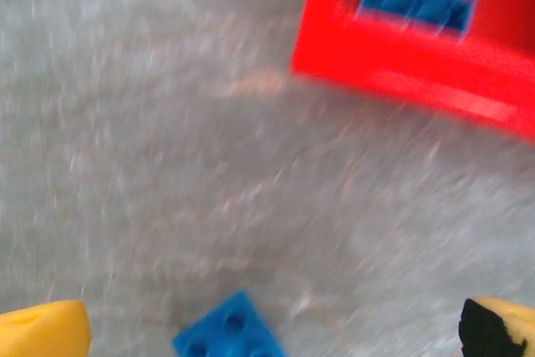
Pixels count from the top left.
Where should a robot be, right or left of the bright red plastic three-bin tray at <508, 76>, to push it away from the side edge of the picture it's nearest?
right
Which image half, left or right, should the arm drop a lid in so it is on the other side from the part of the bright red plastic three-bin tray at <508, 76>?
left
